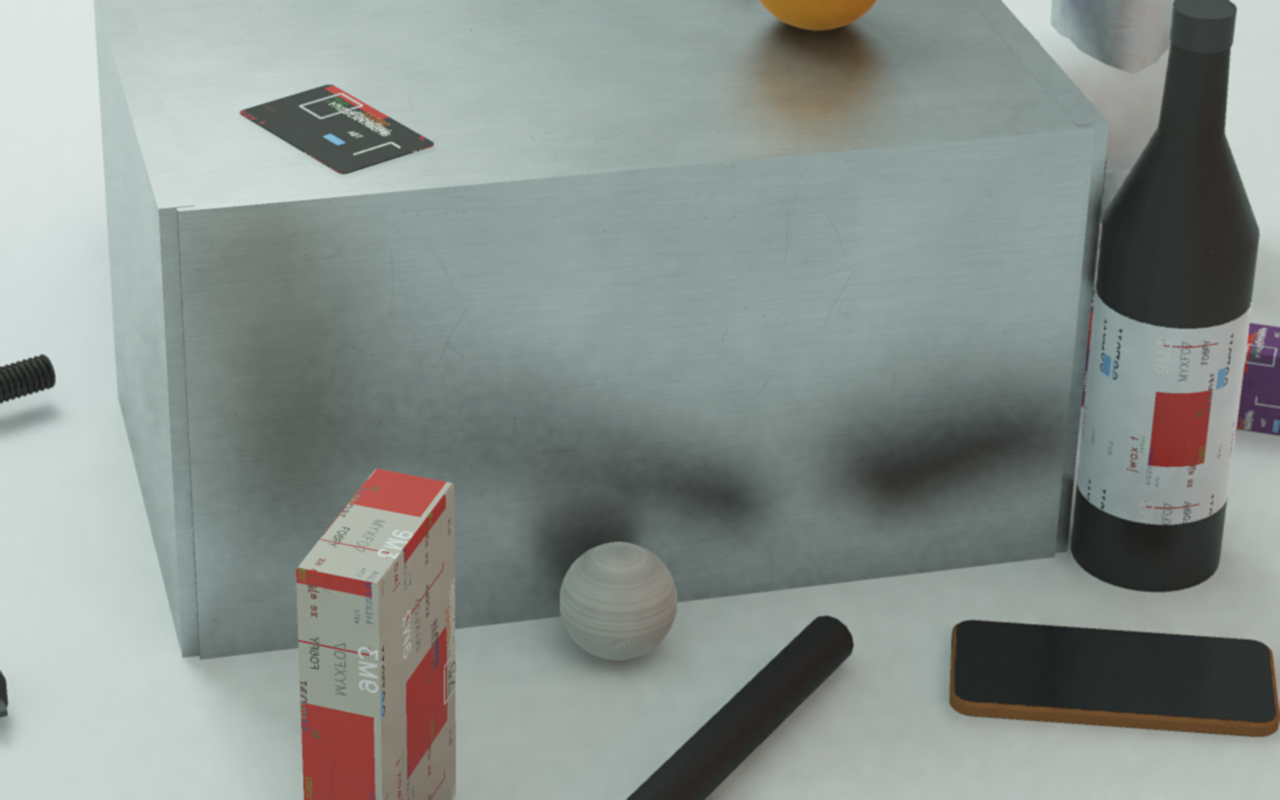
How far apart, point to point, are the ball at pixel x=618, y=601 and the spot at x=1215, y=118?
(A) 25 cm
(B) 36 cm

(B) 36 cm

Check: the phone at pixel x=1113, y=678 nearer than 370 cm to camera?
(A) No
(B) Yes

(B) Yes

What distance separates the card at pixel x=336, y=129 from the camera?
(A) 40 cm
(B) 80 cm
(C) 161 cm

(C) 161 cm

